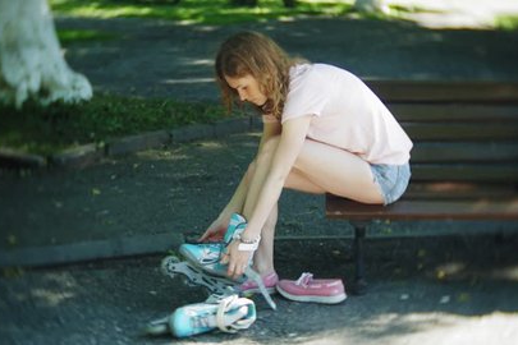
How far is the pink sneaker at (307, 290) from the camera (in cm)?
477.7
